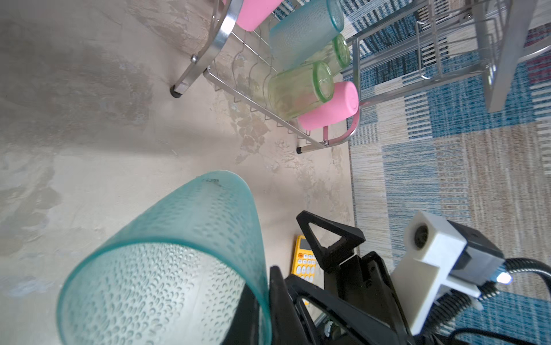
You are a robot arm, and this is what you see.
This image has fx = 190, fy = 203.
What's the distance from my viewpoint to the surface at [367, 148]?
Close to 73.9 cm.
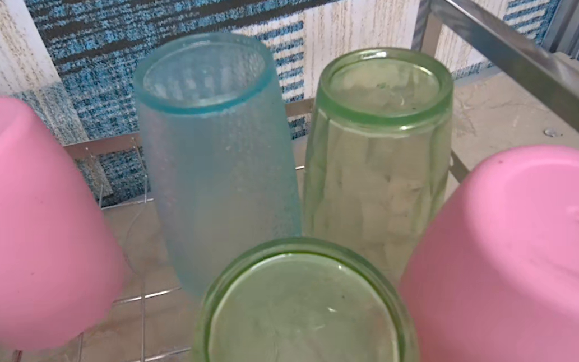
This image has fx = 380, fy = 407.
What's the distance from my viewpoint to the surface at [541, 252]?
Close to 10.4 cm.
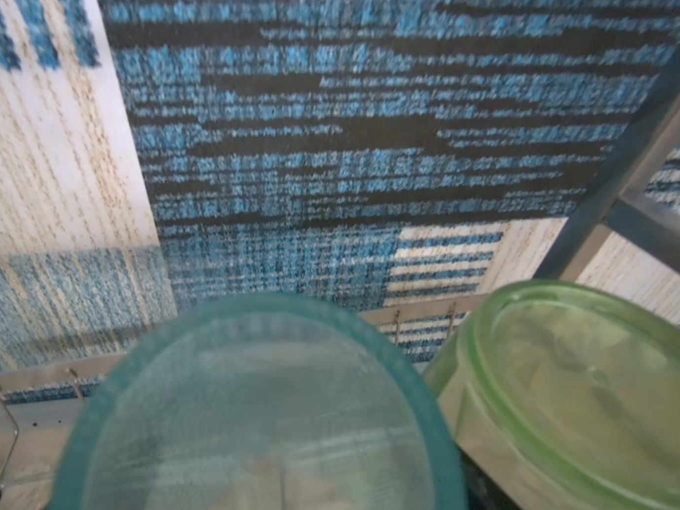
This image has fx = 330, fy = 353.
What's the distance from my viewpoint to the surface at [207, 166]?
Close to 15.5 cm.
